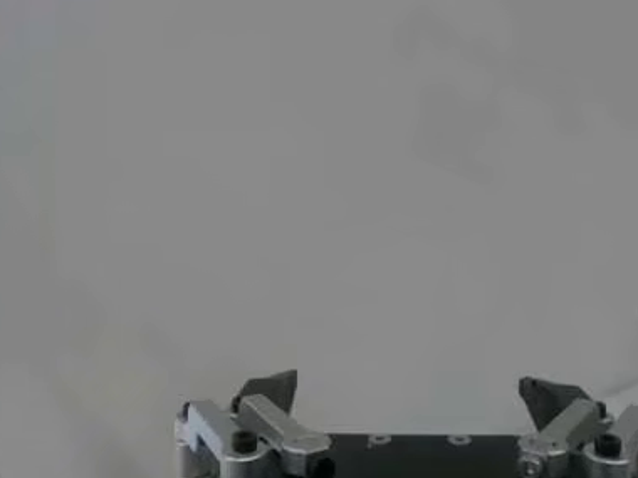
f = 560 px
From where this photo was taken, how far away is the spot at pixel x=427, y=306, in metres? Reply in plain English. In this image, the depth of the spot at pixel x=427, y=306 is roughly 0.631 m.
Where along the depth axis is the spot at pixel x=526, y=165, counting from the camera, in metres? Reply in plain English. The distance between the lens and the spot at pixel x=526, y=165 is 0.605 m.
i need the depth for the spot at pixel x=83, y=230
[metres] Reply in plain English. The camera sees the spot at pixel x=83, y=230 at a depth of 0.631 m.
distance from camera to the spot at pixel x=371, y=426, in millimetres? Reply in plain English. In this image, the depth of the spot at pixel x=371, y=426 is roughly 654 mm.
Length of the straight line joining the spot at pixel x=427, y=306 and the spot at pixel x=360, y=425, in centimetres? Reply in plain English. The real-world distance between the spot at pixel x=427, y=306 and the spot at pixel x=360, y=425 is approximately 16.5 cm.
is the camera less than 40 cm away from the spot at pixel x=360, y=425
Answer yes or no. no
